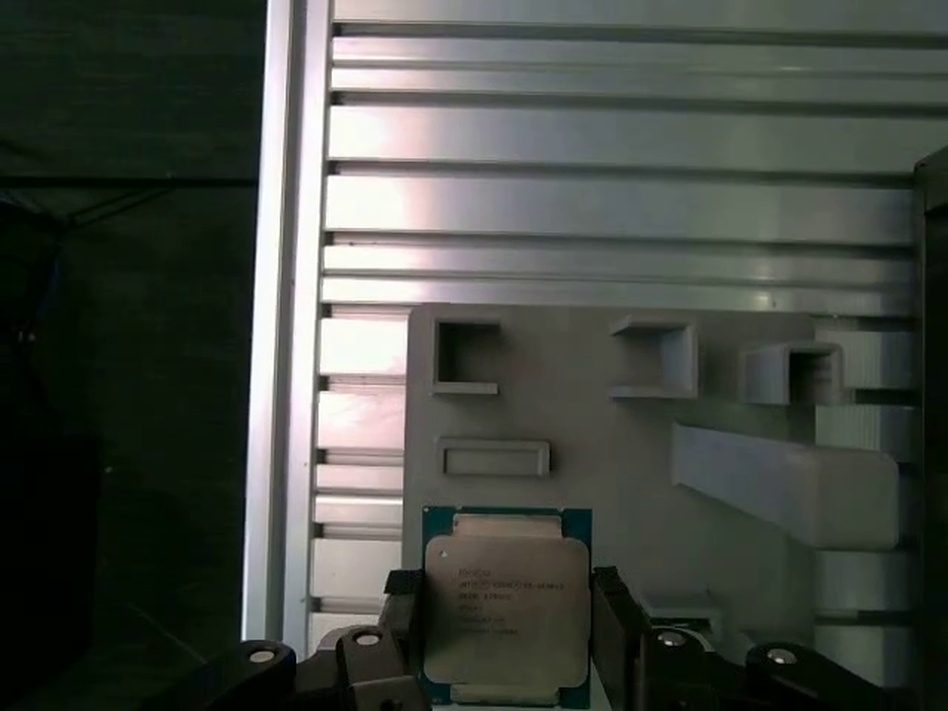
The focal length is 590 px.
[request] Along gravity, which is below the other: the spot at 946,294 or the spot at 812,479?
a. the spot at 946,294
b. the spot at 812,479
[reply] a.
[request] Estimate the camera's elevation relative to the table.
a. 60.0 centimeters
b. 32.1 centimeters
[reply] b.
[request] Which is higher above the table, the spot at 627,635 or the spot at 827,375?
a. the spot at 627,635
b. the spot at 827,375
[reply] a.
